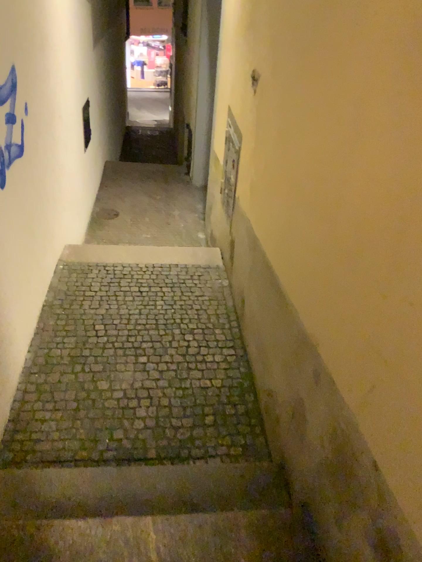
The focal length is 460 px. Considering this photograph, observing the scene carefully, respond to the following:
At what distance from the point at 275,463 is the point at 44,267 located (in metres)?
1.98

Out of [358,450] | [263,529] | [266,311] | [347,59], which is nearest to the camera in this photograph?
[358,450]

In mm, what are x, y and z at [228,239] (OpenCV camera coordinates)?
(152, -295, 3830)

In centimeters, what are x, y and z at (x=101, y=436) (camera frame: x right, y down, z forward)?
(-54, 81, 231)

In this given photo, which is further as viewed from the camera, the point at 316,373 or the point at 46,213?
the point at 46,213

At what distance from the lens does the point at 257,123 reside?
8.85ft

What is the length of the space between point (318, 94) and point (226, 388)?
5.57 ft

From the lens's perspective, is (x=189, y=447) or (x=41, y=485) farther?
(x=189, y=447)

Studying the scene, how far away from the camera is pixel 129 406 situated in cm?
253

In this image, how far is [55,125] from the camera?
3.49 meters

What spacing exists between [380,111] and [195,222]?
376 cm

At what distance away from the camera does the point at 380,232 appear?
47.5 inches

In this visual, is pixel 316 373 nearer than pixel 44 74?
Yes

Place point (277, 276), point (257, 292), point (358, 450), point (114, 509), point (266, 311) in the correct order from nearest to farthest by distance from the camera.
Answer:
point (358, 450) → point (114, 509) → point (277, 276) → point (266, 311) → point (257, 292)

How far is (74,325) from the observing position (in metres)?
3.10

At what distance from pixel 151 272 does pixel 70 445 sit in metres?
1.79

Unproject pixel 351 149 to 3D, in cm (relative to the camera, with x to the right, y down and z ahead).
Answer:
(42, -38, 138)

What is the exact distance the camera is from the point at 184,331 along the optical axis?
315cm

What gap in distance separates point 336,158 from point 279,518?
4.25 ft

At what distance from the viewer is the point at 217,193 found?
4301 millimetres

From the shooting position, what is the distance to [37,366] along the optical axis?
2707mm

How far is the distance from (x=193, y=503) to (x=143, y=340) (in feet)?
4.35

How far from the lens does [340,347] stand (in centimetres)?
146
